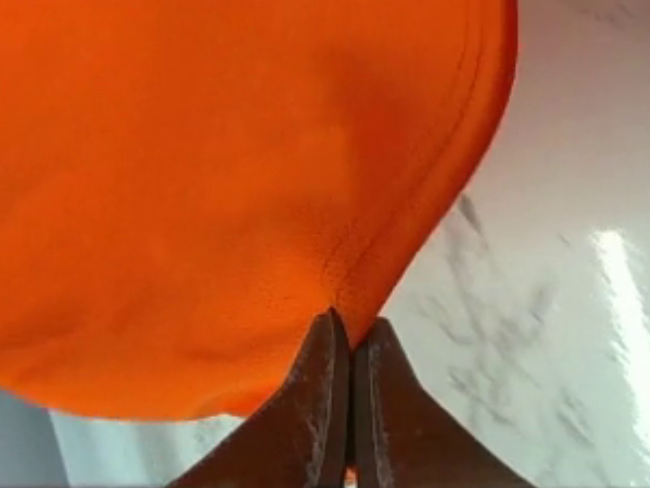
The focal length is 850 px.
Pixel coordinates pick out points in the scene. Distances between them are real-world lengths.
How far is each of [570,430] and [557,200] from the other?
7.7cm

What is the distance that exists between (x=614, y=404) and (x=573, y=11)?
117 millimetres

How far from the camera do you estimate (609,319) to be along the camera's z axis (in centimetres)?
24.8

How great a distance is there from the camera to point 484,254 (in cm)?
28.6

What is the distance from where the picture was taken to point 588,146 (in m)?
0.238

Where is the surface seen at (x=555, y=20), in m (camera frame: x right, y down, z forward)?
(0.066, -0.064, 0.236)

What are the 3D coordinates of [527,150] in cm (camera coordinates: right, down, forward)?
(6.3, -2.9, 25.8)

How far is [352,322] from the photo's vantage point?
0.455 ft

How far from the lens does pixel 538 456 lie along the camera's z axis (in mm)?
288

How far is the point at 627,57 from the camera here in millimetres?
220

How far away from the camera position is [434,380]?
0.327 metres

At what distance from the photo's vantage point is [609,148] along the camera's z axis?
0.762 ft

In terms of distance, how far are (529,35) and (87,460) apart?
67.0cm

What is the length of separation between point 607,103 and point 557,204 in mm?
37

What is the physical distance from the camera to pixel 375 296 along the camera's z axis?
0.147 metres

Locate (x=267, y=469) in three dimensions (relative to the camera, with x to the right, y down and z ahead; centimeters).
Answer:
(-0.6, 2.2, 8.3)
